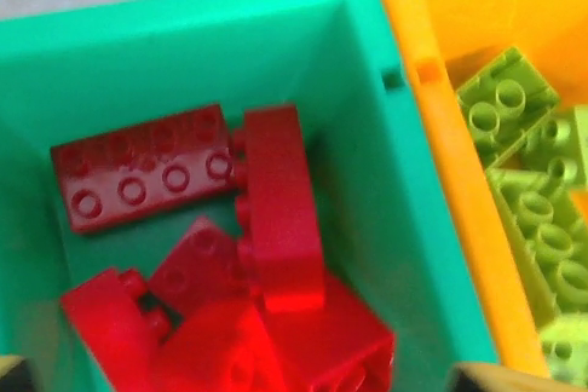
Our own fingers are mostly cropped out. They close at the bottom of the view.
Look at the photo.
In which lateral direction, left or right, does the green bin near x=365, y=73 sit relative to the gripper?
It's right for the green bin near x=365, y=73.
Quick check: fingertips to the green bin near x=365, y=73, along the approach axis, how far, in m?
0.061 meters forward.
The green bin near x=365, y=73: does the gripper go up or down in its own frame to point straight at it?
Move up.
